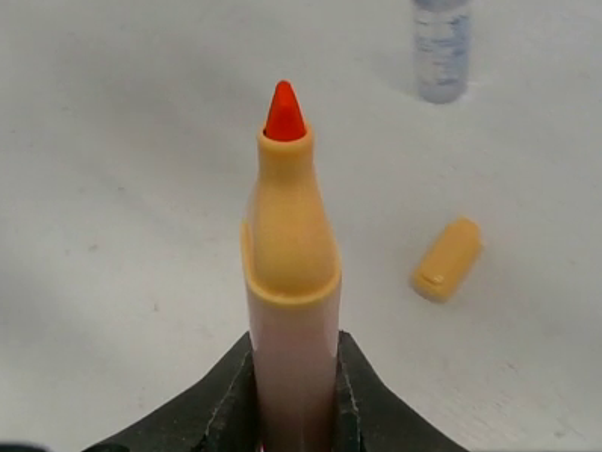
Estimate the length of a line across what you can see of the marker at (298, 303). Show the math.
True size ≈ 1.4 cm
Edges: (249, 309), (338, 300)
Apparent size = √((338 − 249)² + (309 − 300)²) = 89 px
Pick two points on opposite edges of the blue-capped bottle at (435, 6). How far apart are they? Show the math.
True size ≈ 2.9 cm
Edges: (413, 6), (469, 6)
Apparent size = 469 − 413 = 56 px
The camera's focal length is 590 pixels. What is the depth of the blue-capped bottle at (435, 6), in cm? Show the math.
Distance = focal length × true size / apparent size = 590 × 2.9 / 56 = 30.6 cm
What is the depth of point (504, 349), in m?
0.31
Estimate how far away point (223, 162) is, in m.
0.39
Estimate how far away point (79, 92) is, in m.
0.44
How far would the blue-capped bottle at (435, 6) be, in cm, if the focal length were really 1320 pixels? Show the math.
Distance = focal length × true size / apparent size = 1320 × 2.9 / 56 = 68.4 cm
